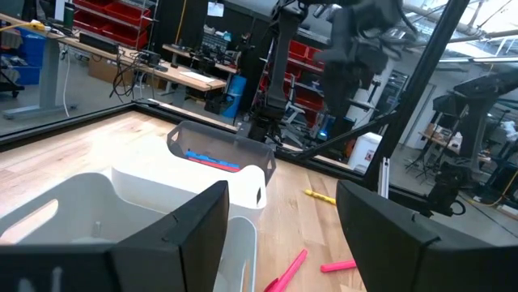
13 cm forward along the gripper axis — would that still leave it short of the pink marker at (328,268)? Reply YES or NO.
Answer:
YES
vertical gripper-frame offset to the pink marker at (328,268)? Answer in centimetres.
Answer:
23.6 down
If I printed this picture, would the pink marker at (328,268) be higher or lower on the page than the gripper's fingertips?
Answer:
lower
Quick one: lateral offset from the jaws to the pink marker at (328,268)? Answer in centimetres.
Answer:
8.6 to the right
